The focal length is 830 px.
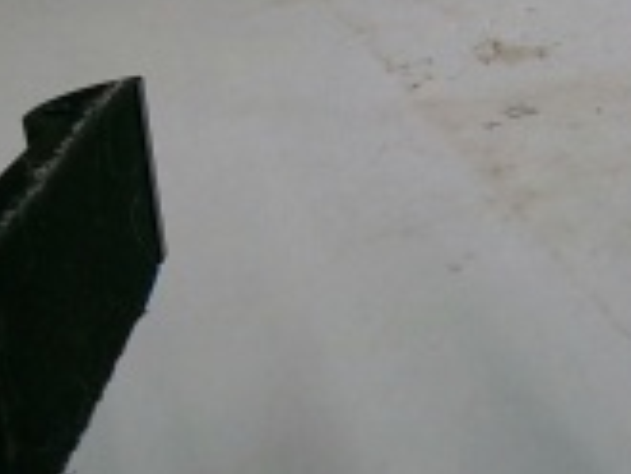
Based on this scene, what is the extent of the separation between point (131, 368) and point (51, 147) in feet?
0.276

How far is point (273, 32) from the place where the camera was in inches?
10.13

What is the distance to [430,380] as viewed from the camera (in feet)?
0.510

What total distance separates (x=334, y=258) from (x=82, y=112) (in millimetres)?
94

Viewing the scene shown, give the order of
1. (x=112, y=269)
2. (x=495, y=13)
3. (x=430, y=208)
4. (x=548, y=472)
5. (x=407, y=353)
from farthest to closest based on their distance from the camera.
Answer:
1. (x=495, y=13)
2. (x=430, y=208)
3. (x=407, y=353)
4. (x=548, y=472)
5. (x=112, y=269)

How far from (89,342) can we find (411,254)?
0.327 feet

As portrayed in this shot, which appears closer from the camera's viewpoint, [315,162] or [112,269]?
[112,269]

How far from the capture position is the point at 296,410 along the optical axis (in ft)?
0.504

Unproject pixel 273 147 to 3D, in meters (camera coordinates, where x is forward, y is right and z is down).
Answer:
(0.213, -0.010, -0.023)

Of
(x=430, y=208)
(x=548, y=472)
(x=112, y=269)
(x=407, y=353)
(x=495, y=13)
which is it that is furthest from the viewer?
(x=495, y=13)

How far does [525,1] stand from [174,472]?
18.6 cm

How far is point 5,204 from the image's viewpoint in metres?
0.078

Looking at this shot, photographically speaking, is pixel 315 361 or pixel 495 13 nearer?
pixel 315 361

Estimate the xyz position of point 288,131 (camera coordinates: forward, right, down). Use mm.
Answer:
(218, -6, -28)

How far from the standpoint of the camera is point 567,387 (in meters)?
0.151

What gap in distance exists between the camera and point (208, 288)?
0.585 ft

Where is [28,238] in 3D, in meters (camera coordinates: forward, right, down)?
(0.079, -0.026, 0.000)

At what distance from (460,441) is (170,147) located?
112mm

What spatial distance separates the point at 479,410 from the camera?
14.9cm

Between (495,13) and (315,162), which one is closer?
(315,162)

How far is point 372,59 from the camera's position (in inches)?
9.49

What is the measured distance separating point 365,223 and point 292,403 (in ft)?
0.162

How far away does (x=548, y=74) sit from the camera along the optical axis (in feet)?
0.747
